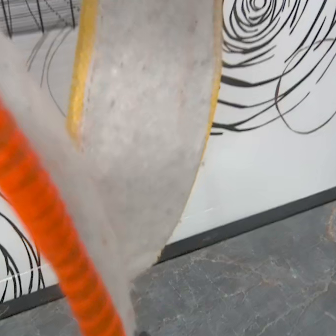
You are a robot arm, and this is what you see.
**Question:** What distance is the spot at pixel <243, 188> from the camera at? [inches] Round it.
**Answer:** 19 in

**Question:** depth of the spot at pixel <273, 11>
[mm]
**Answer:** 394 mm

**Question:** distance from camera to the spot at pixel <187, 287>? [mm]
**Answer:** 373 mm

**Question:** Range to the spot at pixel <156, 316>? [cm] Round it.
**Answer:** 35 cm

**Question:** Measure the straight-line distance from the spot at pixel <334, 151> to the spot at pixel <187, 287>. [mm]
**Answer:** 296 mm

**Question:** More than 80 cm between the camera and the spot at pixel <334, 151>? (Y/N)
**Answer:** N

